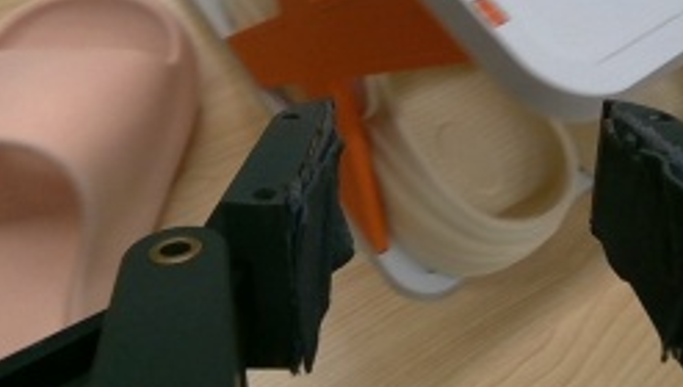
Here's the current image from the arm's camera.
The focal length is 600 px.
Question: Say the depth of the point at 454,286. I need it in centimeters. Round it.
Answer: Roughly 29 cm.

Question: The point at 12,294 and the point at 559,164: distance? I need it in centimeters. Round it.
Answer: That's roughly 23 cm.

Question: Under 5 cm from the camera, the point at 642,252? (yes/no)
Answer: No

